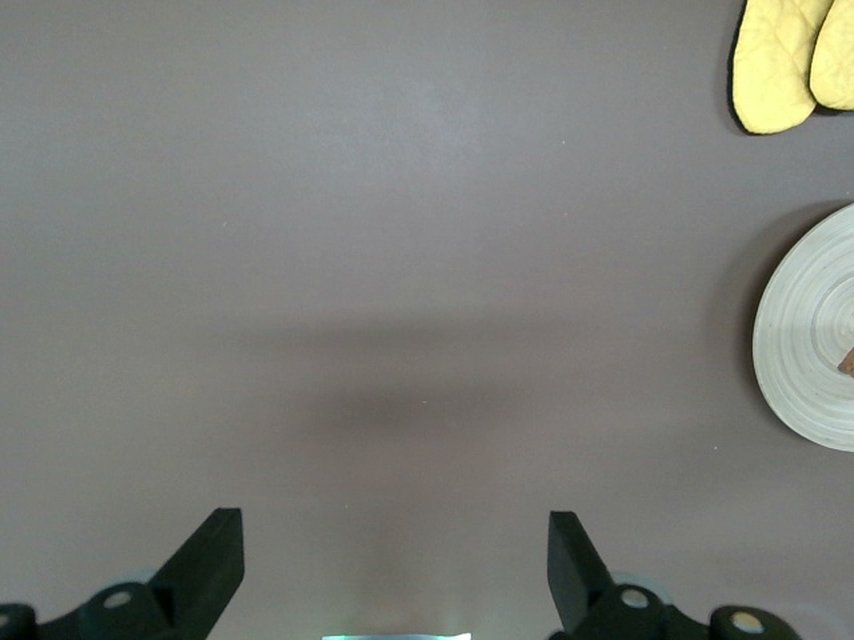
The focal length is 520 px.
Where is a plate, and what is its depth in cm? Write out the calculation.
Pixel: (805, 316)
Opposite edges: (803, 236), (803, 435)
Span in the image = 435 - 236 = 199 px
Physical span: about 22.9 cm
Depth = focal length * physical span / span in the image = 520 * 22.9 / 199 = 59.8 cm
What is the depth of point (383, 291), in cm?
56.7
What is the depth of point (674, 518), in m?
0.648
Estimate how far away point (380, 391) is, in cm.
59.8
